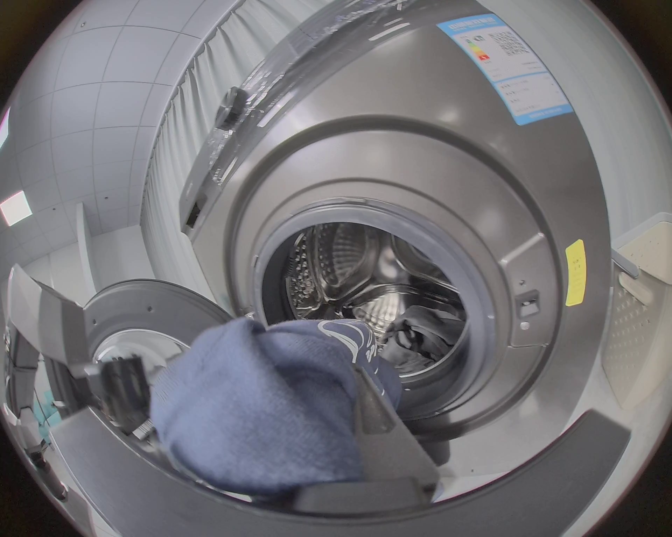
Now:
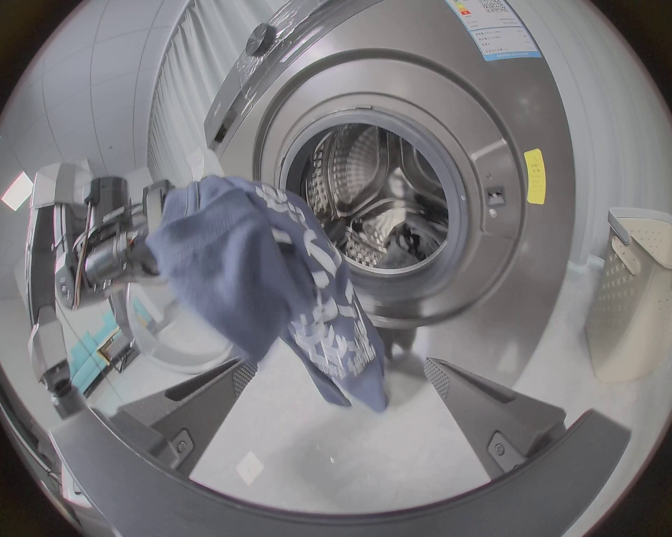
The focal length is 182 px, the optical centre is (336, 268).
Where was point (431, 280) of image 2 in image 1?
[447, 399]
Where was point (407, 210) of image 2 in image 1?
[401, 293]
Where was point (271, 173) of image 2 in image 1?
[245, 272]
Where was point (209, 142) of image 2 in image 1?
[182, 224]
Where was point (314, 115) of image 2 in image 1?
[290, 209]
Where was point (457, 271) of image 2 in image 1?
[479, 387]
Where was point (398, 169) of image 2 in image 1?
[389, 250]
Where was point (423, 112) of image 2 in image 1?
[436, 205]
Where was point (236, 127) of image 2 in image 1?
[206, 213]
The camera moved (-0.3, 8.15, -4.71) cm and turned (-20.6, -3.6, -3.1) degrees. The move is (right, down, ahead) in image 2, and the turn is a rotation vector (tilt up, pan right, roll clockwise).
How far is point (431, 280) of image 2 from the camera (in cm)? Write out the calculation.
Match in image 1: (447, 399)
Lens distortion: too large to triangulate
Depth ≈ 25.7 cm
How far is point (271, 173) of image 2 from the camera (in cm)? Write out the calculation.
Match in image 1: (245, 272)
Lens distortion: too large to triangulate
Depth ≈ 31.4 cm
